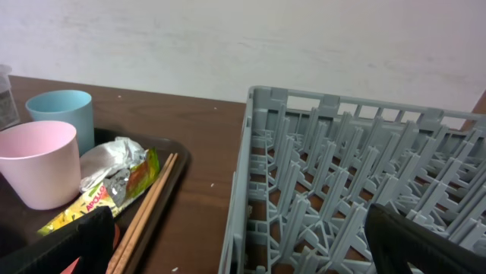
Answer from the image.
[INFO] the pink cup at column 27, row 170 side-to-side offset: Left: 8.2 inches
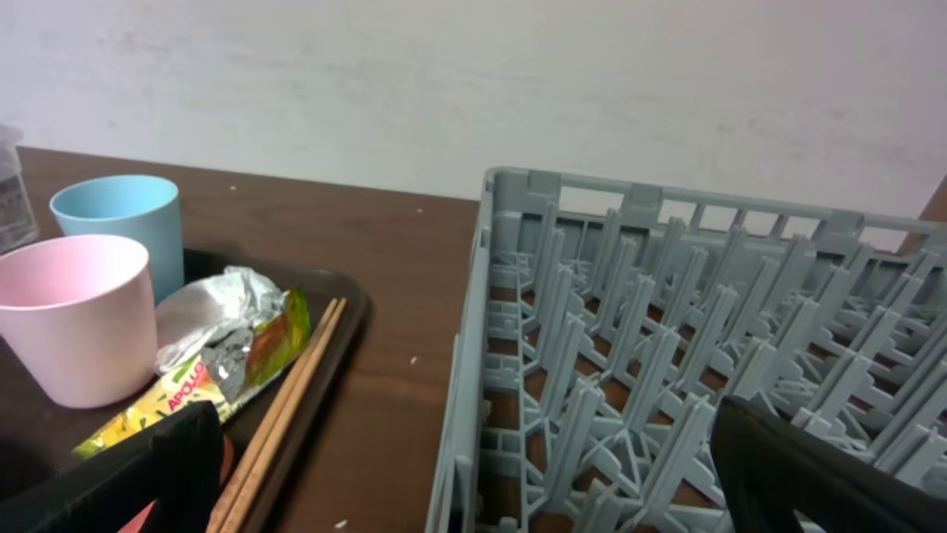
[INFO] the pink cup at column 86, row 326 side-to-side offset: Left: 7.7 inches
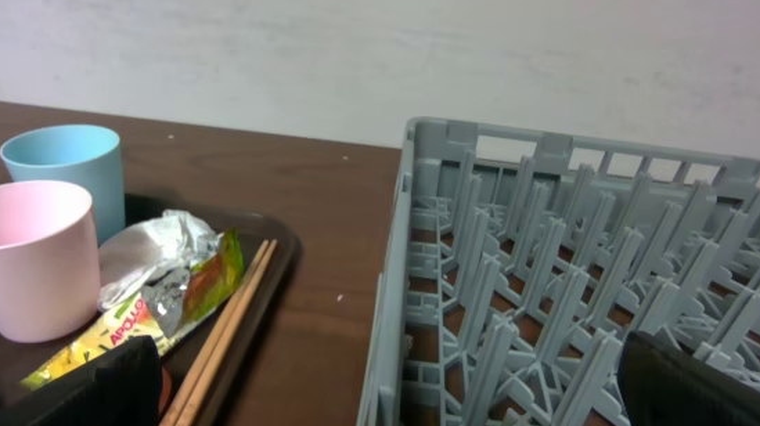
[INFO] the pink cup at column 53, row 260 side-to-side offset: Left: 7.4 inches
